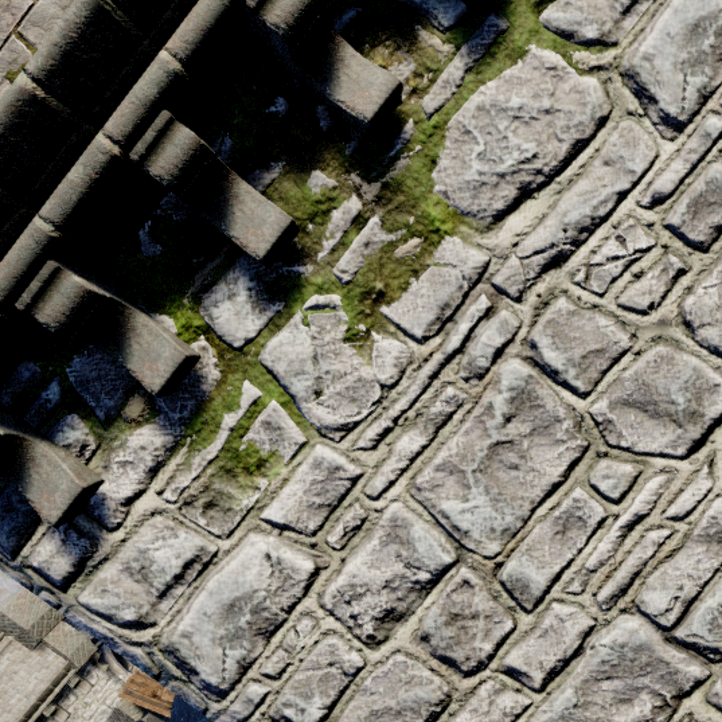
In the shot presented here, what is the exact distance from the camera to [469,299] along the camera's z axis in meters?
2.71

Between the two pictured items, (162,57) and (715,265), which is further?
(715,265)

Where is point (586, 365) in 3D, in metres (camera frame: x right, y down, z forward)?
(1.46, 0.03, 2.70)

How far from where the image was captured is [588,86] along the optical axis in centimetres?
266

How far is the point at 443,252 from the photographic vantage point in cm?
270

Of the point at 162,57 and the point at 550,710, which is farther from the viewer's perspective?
the point at 550,710

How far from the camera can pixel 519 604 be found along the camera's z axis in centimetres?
274

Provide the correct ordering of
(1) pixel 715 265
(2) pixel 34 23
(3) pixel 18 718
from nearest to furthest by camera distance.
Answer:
(2) pixel 34 23 < (1) pixel 715 265 < (3) pixel 18 718

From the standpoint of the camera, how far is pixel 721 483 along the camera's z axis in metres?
2.70

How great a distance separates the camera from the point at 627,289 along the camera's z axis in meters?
2.68

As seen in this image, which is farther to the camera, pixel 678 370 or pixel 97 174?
pixel 678 370

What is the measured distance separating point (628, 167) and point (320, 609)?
11.3 ft

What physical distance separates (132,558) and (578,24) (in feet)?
14.3

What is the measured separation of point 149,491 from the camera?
2775 millimetres

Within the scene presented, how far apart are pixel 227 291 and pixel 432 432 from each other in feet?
5.12

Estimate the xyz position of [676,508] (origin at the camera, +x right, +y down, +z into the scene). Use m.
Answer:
(2.09, 0.98, 2.71)

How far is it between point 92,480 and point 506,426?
260cm

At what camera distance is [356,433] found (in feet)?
8.98

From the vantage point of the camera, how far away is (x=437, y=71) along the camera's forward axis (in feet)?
8.79

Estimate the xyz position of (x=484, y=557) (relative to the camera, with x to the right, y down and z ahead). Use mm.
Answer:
(817, 1295, 2741)

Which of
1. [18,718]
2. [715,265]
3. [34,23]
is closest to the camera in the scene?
[34,23]

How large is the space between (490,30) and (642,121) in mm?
1098

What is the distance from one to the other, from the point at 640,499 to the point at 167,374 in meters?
3.09
